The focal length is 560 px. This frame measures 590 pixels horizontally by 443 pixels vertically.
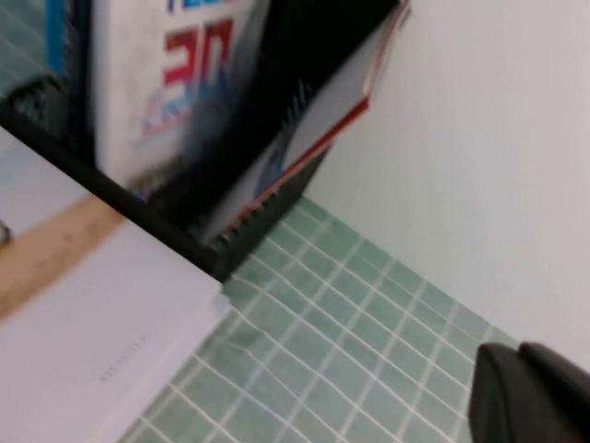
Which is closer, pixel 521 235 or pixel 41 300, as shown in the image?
pixel 41 300

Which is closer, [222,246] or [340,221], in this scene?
[222,246]

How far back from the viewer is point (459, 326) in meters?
0.68

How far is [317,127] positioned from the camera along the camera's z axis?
1.635 ft

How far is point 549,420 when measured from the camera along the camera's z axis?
0.273ft

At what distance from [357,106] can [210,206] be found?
0.23 metres

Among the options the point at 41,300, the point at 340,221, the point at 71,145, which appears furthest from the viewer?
the point at 340,221

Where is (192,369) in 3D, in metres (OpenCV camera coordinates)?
(-0.086, 0.127, 0.503)

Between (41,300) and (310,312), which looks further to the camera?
(310,312)

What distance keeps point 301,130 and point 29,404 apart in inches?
12.80

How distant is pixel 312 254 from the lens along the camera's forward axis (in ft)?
2.17

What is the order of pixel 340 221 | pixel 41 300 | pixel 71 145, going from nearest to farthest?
1. pixel 41 300
2. pixel 71 145
3. pixel 340 221

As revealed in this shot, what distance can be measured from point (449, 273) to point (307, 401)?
0.26 metres

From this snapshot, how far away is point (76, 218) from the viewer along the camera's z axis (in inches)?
18.83

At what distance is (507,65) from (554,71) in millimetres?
41

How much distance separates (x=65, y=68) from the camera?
0.49 m

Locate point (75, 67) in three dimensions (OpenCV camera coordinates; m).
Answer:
(-0.180, -0.136, 0.475)

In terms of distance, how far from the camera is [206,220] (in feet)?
1.91

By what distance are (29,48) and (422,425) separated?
0.62m

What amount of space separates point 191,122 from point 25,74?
0.788 ft

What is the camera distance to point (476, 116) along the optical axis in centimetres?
56.0

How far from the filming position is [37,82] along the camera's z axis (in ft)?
1.73

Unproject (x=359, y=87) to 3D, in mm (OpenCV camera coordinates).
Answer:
(59, -115, 456)
